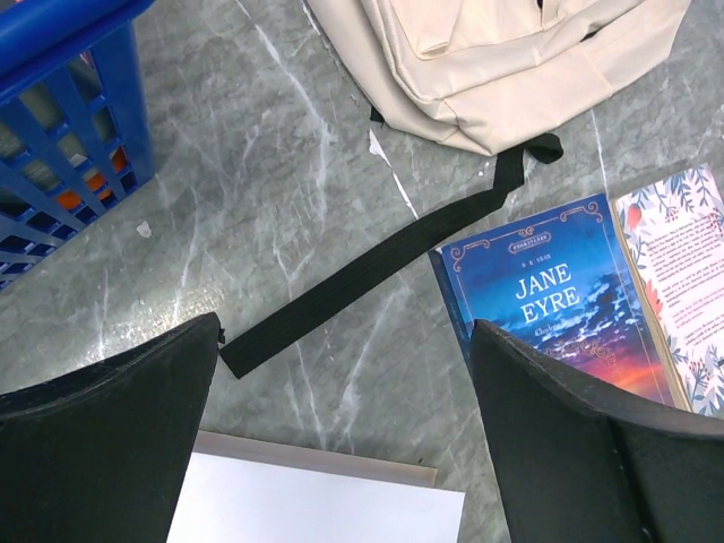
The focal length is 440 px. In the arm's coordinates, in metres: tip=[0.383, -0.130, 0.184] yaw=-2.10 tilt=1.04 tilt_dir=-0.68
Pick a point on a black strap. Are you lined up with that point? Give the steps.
Black strap: pixel (283, 328)
Spot straight below the gripper: (293, 332)
Gap right in the image ~ -0.006 m
Gap up in the image ~ 0.003 m
Image right, in the arm's axes = (cos(yaw), sin(yaw)) = (cos(-2.10), sin(-2.10)) = (-0.505, -0.863)
Image up, in the arm's axes = (-sin(yaw), cos(yaw)) = (0.863, -0.505)
Move = gap right * image right + gap up * image up = -0.006 * (-0.505, -0.863) + 0.003 * (0.863, -0.505) = (0.006, 0.004) m
Target = tip + move = (0.383, -0.130) + (0.006, 0.004) = (0.389, -0.126) m
Distance to move = sqrt(0.006**2 + 0.004**2) = 0.007 m
Lined up (within 0.02 m)? 0.007 < 0.02, so yes
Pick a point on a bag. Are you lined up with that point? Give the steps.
Bag: pixel (448, 68)
Spot straight below the gripper: (293, 332)
Gap right in the image ~ 0.102 m
Gap up in the image ~ 0.193 m
Image right, in the arm's axes = (cos(yaw), sin(yaw)) = (cos(-2.10), sin(-2.10)) = (-0.505, -0.863)
Image up, in the arm's axes = (-sin(yaw), cos(yaw)) = (0.863, -0.505)
Move = gap right * image right + gap up * image up = 0.102 * (-0.505, -0.863) + 0.193 * (0.863, -0.505) = (0.115, -0.185) m
Target = tip + move = (0.383, -0.130) + (0.115, -0.185) = (0.498, -0.315) m
Distance to move = sqrt(0.115**2 + (-0.185)**2) = 0.218 m
Lined up (within 0.02 m)? 0.218 >= 0.02, so no
